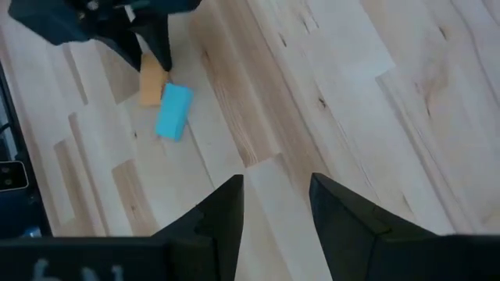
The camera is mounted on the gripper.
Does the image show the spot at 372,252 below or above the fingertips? In the image, the spot at 372,252 is below the fingertips.
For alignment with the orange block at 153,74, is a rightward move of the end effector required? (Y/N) N
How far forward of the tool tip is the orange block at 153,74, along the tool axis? It's 21.3 cm.
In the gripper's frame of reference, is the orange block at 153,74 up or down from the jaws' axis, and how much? Move 2.6 cm up.
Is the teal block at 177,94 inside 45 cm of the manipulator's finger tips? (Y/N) Y
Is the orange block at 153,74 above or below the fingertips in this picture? In the picture, the orange block at 153,74 is above the fingertips.
